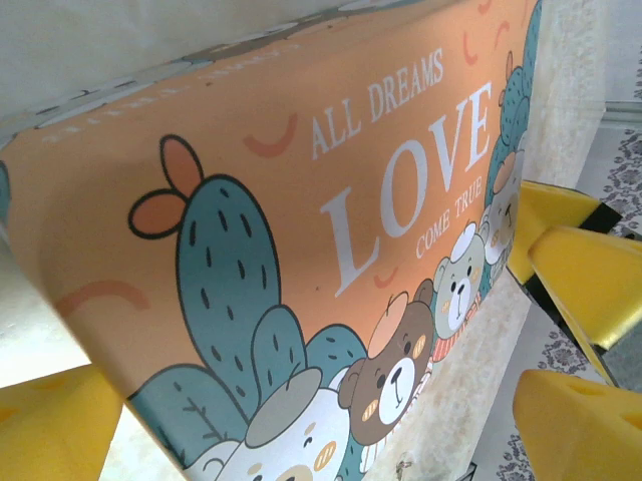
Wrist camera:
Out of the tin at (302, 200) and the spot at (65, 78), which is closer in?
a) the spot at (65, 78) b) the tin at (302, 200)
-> b)
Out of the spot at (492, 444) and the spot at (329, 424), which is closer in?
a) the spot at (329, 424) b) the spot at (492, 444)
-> a)
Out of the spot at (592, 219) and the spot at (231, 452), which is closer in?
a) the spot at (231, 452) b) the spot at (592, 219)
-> a)
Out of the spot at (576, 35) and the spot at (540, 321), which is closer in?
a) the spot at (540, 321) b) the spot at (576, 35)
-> b)
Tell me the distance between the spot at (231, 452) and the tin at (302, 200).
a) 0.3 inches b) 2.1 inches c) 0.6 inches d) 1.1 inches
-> b)
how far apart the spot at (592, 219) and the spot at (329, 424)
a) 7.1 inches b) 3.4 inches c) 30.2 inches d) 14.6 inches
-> a)
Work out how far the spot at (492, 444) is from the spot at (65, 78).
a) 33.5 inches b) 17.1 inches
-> a)
